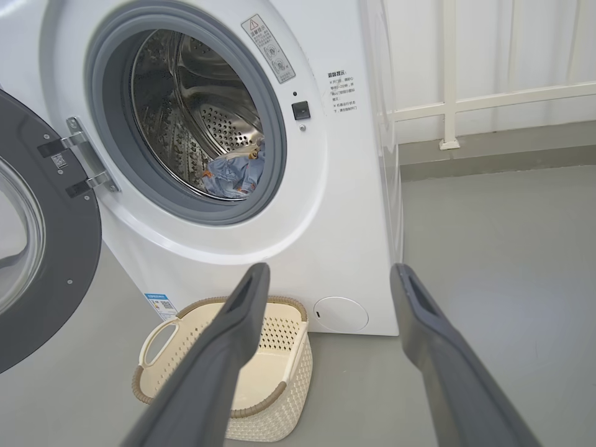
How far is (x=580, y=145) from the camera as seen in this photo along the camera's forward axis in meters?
0.887

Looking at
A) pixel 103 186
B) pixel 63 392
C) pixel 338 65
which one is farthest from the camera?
pixel 63 392

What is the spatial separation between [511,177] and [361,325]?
815mm

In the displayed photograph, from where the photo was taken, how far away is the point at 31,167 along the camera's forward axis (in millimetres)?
462

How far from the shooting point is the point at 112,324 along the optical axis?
849mm

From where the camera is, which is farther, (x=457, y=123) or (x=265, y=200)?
(x=457, y=123)

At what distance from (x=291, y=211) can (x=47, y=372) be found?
29.35 inches

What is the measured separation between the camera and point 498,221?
0.783 m

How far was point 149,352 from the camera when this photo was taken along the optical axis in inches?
24.65

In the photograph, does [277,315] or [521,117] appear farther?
[521,117]

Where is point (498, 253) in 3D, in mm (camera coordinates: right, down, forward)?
(477, 73, 681)

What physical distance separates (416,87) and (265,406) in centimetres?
108.2

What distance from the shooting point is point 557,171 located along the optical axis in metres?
0.924

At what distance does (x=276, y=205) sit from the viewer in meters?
0.493

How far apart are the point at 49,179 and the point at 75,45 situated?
0.664 ft

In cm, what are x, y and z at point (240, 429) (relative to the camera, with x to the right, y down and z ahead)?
(-7.6, 27.6, 40.5)

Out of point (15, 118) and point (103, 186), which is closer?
point (15, 118)

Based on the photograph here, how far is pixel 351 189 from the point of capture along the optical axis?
41.9 cm

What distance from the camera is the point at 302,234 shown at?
0.485m

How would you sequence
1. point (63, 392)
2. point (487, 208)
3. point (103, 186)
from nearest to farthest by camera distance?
1. point (103, 186)
2. point (63, 392)
3. point (487, 208)

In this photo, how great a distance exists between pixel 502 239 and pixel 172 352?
2.578 feet

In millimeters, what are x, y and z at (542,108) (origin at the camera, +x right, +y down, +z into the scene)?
(887, -419, 1013)

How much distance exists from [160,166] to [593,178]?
1.189 m
